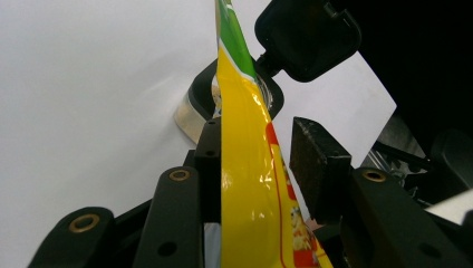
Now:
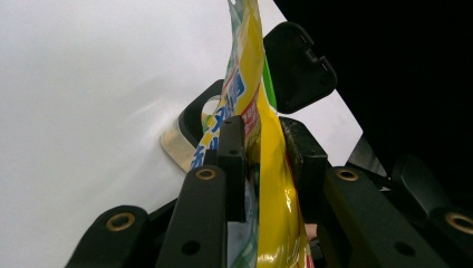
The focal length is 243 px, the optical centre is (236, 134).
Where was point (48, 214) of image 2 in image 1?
[68, 190]
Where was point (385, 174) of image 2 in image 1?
[423, 155]
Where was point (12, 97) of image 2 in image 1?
[29, 77]
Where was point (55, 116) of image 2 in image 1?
[69, 95]
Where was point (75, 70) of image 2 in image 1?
[87, 49]
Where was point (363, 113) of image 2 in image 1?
[397, 90]
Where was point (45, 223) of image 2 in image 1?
[65, 198]
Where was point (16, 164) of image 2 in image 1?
[35, 142]
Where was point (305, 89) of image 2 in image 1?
[325, 52]
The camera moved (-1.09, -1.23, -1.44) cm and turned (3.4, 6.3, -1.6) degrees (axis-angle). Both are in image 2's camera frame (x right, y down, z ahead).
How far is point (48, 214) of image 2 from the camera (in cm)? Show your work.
Match in image 1: (68, 190)
Lens distortion: small
With the camera's turn undone = (68, 190) rotated by (-3.4, -6.3, 1.6) degrees = (20, 206)
Shift in x = 20 - 48 = -28 px
Pixels from centre = 20 - 236 = -216 px
Depth = (focal length * move right - pixels from centre * move ahead) / shift = (243 * (-1.09) - (-216) * (-1.44)) / (-28) = (-264.87 - 311.04) / (-28) = -575.91 / (-28) = 20.6 cm
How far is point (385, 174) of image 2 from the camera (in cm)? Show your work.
Match in image 1: (423, 155)
Lens distortion: small
With the camera's turn undone = (423, 155) rotated by (-3.4, -6.3, 1.6) degrees = (384, 172)
Shift in y = 172 - 174 = -2 px, too small to triangulate
Depth by eye ≈ 146.4 cm
